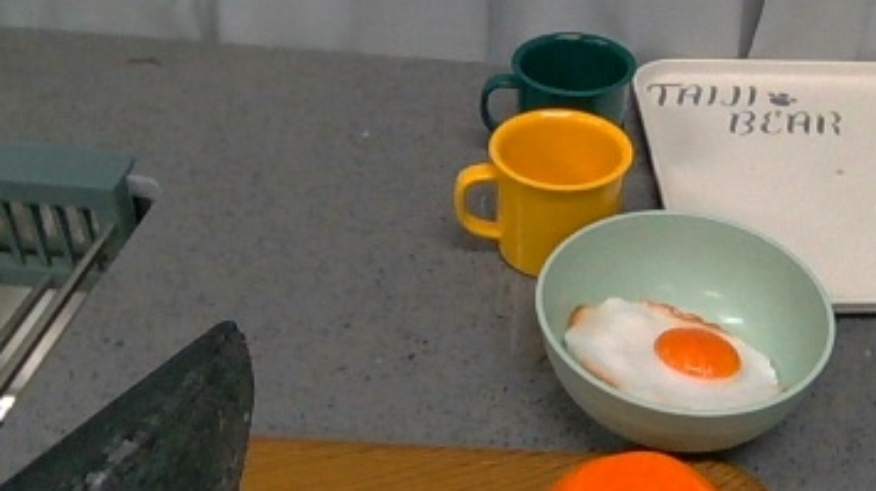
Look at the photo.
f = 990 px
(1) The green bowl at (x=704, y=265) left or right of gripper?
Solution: Right
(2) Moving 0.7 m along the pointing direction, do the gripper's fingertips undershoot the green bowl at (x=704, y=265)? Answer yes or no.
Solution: No
